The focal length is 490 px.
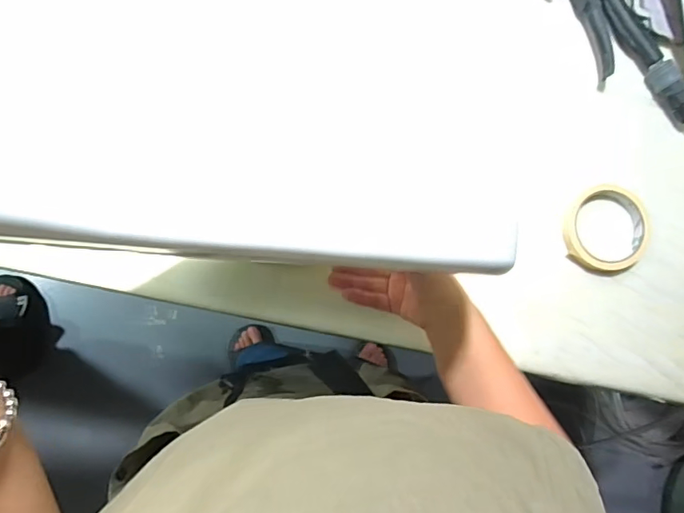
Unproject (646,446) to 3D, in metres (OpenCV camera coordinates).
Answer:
(0.746, 0.466, 1.146)

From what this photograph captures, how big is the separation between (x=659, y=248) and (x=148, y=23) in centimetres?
62.7

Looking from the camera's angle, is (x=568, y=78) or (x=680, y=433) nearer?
(x=568, y=78)

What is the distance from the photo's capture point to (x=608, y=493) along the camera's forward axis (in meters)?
1.109

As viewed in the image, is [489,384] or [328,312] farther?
[328,312]

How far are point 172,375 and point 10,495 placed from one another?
41.45 inches

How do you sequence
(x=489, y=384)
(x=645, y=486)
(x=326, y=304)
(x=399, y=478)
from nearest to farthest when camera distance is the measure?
(x=399, y=478), (x=489, y=384), (x=326, y=304), (x=645, y=486)

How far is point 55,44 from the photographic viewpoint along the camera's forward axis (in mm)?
540

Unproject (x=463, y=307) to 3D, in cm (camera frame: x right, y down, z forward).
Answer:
(10.2, 4.4, 40.4)

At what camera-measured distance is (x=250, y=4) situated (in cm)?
57.8

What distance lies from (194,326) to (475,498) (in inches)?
43.72

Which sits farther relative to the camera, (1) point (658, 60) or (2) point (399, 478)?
(1) point (658, 60)

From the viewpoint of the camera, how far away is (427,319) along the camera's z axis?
0.426m

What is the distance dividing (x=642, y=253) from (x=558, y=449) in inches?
15.73

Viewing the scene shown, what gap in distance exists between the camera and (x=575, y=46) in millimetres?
561

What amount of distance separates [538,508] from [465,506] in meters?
0.034

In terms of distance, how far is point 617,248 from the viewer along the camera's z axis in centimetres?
53.3

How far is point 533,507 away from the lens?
0.641 feet

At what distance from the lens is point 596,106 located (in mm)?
559

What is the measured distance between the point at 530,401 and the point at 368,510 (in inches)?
9.57

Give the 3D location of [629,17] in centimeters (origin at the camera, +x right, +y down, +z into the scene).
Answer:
(32.8, -27.0, 55.3)

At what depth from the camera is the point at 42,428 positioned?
3.916 ft

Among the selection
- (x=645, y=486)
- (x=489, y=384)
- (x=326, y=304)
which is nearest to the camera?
(x=489, y=384)
